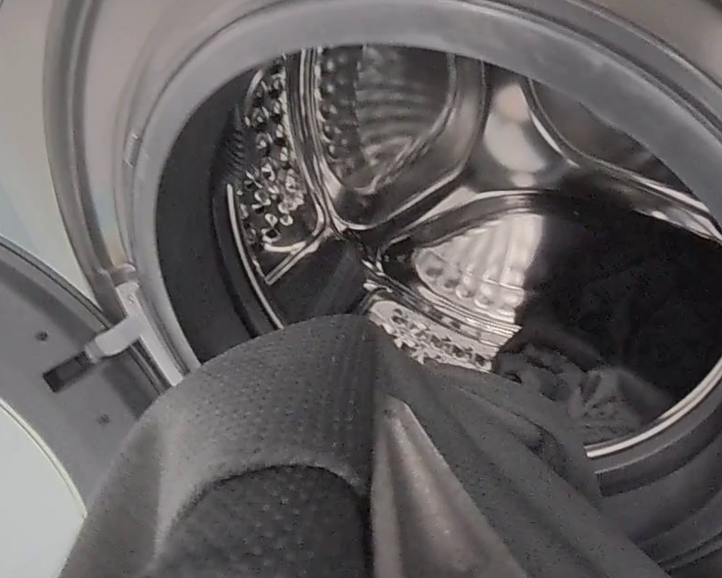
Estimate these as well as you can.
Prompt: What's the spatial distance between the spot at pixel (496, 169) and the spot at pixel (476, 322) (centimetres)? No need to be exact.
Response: Approx. 21 cm

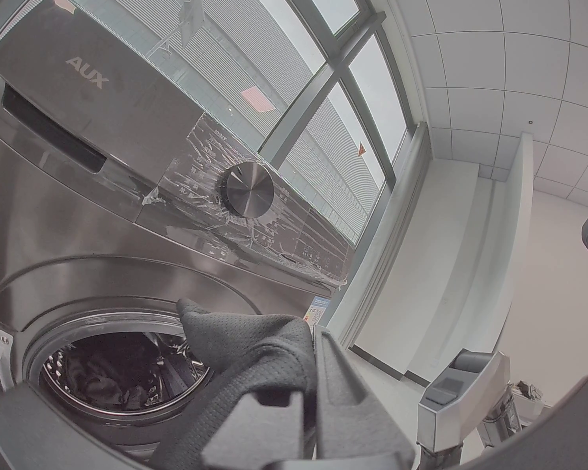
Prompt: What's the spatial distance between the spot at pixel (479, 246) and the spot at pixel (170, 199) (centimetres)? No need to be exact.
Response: Approx. 293 cm

